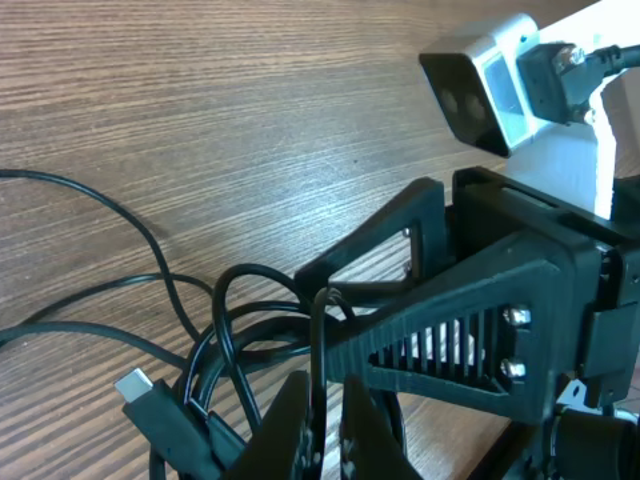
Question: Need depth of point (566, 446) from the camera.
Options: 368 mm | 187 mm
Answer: 368 mm

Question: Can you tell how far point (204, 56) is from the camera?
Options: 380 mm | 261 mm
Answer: 261 mm

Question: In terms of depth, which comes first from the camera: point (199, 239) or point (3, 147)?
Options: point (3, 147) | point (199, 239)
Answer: point (3, 147)

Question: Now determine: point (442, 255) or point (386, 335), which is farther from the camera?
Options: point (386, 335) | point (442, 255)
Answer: point (442, 255)

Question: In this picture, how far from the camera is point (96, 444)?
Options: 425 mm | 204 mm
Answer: 204 mm

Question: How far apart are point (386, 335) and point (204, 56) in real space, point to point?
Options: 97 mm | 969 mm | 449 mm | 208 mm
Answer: 208 mm

